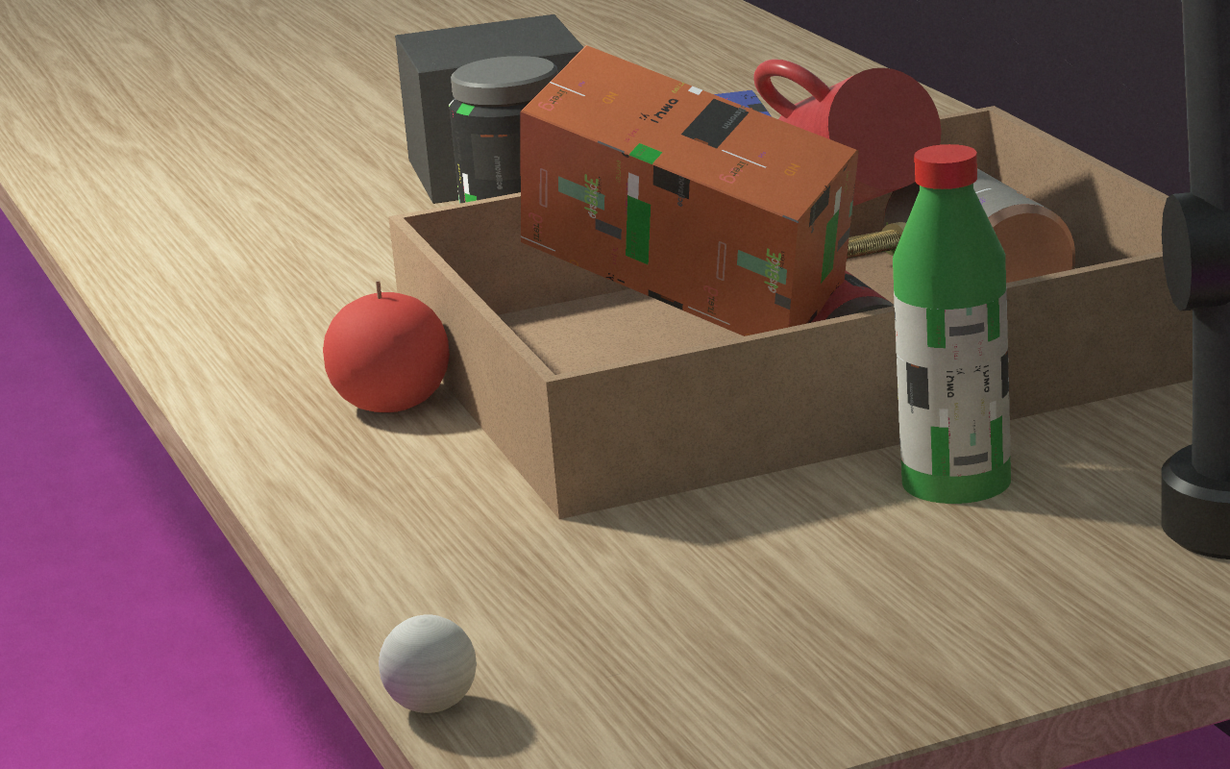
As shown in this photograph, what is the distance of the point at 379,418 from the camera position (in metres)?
1.505

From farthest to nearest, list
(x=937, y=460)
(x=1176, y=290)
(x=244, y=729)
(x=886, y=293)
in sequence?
1. (x=244, y=729)
2. (x=886, y=293)
3. (x=937, y=460)
4. (x=1176, y=290)

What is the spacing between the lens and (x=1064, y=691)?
1.157 m

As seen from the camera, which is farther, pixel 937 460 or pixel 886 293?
pixel 886 293

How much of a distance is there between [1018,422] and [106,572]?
1.583m

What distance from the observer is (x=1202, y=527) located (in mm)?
1257

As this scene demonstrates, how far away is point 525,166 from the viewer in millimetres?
1453

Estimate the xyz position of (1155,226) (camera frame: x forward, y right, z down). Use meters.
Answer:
(1.529, 0.307, -0.090)

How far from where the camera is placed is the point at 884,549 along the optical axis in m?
1.300

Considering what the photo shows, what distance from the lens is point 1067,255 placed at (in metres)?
1.539

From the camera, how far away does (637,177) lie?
141.2cm

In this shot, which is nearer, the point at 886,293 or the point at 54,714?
the point at 886,293

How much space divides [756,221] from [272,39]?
102.8 cm

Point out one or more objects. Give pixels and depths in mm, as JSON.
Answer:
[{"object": "mug", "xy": [861, 119], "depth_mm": 1560}, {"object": "bottle", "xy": [951, 337], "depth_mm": 1308}]

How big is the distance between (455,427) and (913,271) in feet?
0.999

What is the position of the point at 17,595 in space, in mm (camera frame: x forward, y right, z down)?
(2780, -617, 218)

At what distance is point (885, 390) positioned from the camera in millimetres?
1401

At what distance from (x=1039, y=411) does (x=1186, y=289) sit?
0.226 meters
